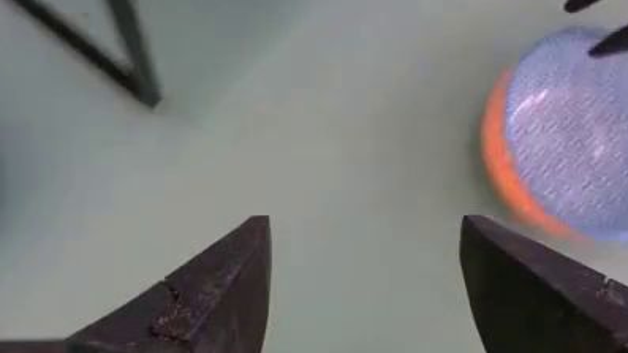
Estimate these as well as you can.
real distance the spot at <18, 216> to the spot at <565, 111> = 0.324 m.
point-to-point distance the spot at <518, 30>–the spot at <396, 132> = 0.123 m.
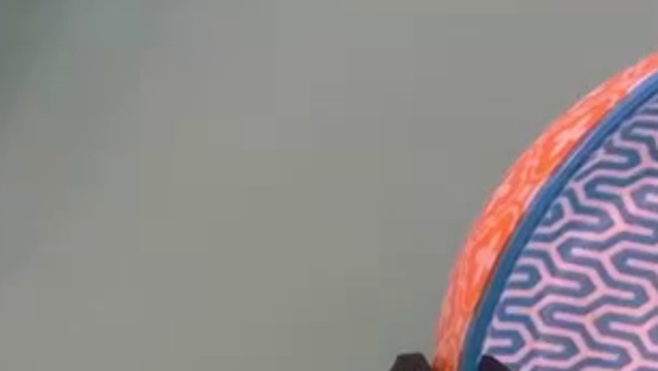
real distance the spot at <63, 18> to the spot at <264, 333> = 0.150 m.
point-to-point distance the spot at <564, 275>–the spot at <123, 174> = 0.209 m.
